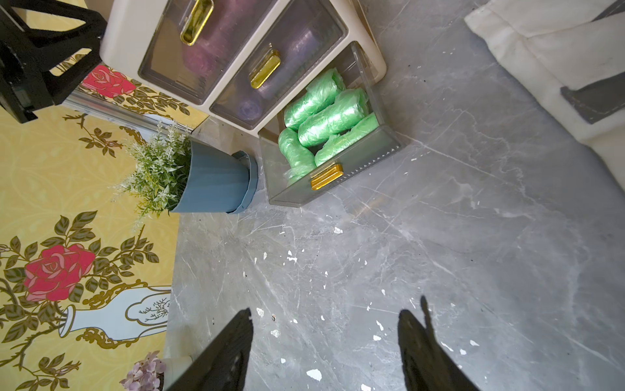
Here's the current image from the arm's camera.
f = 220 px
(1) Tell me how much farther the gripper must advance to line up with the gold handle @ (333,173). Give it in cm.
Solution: 18.9 cm
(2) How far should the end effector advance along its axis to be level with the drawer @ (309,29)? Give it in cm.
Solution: 21.4 cm
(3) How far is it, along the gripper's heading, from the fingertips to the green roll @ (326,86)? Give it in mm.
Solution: 270 mm
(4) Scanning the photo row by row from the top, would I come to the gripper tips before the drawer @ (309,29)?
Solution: No
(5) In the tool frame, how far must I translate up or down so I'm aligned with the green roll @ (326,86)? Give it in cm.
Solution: 7.9 cm up
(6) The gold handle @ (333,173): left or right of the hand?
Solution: Right
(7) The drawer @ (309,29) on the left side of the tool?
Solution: Yes
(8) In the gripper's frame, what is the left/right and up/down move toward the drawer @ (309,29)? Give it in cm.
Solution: 1.3 cm left, then 13.1 cm up
